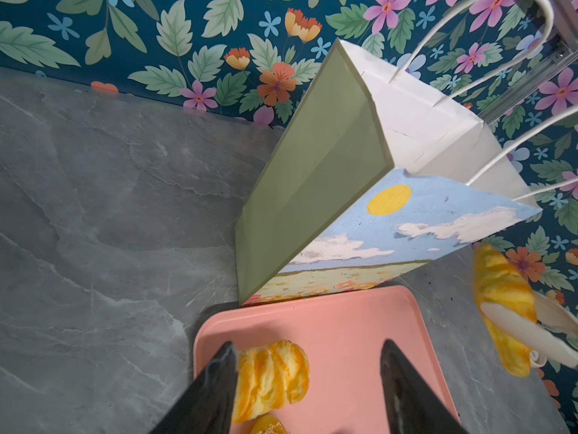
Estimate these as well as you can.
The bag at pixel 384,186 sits 3.6 inches from the gripper's fingertips.
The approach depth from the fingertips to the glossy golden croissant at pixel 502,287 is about 6.7 inches.
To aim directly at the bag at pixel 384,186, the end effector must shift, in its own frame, up.
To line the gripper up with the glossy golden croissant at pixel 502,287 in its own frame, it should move 9.4 inches right and 5.1 inches down.
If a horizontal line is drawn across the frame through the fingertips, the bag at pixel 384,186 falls above it.
